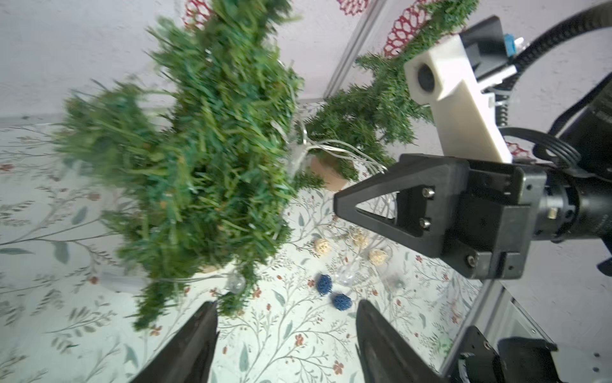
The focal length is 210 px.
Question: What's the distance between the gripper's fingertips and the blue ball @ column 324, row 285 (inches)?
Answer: 12.3in.

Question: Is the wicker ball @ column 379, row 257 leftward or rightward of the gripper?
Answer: Right.

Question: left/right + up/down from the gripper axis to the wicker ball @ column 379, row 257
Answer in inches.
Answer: Right 7.7in, then down 9.9in.

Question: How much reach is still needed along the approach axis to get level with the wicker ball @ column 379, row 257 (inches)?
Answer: 11.7in.

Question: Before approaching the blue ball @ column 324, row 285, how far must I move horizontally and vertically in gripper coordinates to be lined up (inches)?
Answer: Right 2.3in, then down 8.9in.

